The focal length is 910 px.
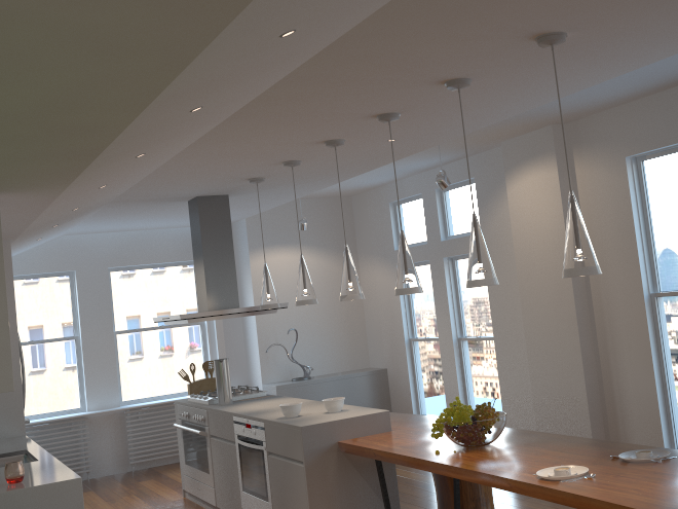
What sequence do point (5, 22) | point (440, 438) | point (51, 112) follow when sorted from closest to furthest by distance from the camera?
point (5, 22)
point (51, 112)
point (440, 438)

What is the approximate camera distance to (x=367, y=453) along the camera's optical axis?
5.21 m

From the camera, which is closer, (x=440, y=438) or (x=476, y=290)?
(x=440, y=438)

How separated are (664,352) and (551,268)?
1.14 meters

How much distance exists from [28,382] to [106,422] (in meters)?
0.89

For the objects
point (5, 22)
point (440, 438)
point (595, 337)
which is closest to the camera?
point (5, 22)

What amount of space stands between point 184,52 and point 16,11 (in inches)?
21.1

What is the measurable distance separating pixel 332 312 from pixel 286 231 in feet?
3.44

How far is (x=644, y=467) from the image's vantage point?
3.83 m

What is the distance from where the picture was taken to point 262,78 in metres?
3.64

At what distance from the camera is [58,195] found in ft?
16.2

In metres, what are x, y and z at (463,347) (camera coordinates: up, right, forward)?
(-0.89, 1.20, 8.76)

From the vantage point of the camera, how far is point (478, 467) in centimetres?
426

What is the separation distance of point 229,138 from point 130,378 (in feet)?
17.8

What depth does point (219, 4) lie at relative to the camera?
2.12 meters

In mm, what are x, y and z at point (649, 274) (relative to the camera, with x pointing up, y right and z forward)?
(-141, 2223, 6422)

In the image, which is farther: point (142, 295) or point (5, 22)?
point (142, 295)

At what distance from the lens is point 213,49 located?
2537 mm

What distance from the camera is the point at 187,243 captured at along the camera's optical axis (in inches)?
404

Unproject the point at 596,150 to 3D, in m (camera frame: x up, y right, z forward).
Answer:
(0.78, 1.93, 6.71)

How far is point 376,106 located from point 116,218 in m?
4.52

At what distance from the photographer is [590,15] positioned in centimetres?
343

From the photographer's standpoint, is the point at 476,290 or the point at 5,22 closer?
the point at 5,22
